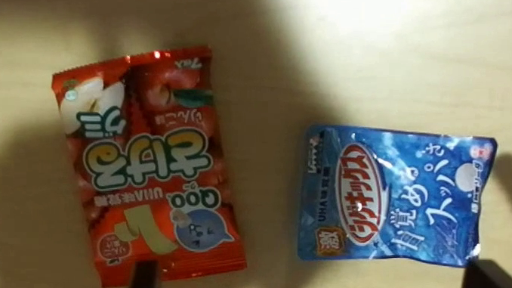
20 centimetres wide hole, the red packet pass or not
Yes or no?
Yes
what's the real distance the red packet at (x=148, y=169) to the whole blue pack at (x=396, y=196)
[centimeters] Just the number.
15.8
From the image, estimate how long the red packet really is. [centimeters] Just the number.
14.5
